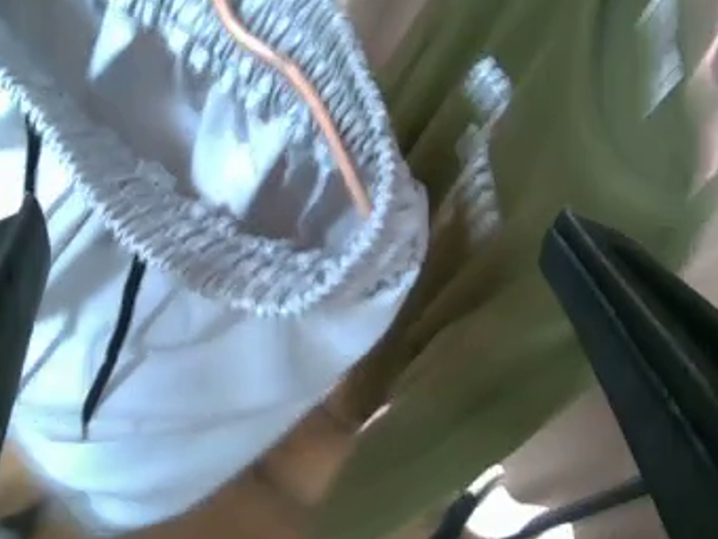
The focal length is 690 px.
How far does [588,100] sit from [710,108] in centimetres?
7.8

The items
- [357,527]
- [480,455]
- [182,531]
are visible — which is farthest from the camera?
[182,531]

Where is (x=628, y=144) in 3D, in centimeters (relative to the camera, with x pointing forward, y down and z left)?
(37.8, -6.4, -13.6)

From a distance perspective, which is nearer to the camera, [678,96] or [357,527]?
[678,96]

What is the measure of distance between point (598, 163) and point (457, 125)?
22.9 cm

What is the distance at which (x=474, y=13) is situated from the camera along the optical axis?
1.965 ft

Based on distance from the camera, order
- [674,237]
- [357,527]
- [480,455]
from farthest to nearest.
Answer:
[357,527], [480,455], [674,237]

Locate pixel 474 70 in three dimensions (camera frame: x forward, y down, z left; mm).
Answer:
(581, -161, -92)

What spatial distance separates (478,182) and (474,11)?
0.533 ft

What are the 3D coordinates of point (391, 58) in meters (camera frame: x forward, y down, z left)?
(0.790, -0.237, -0.035)

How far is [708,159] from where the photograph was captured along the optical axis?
0.34 metres

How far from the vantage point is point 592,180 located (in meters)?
0.39

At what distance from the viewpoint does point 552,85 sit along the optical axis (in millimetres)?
455

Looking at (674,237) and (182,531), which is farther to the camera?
(182,531)

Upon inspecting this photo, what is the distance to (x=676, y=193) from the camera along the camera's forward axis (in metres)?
0.34

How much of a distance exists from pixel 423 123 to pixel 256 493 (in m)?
0.71

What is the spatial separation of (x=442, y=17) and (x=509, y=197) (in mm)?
264

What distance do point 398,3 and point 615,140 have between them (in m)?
0.43

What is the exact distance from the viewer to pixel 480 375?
1.486ft

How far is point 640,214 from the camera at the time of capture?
351 millimetres

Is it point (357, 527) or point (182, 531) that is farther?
point (182, 531)

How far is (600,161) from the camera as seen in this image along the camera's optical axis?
15.33 inches

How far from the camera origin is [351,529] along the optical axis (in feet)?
2.25
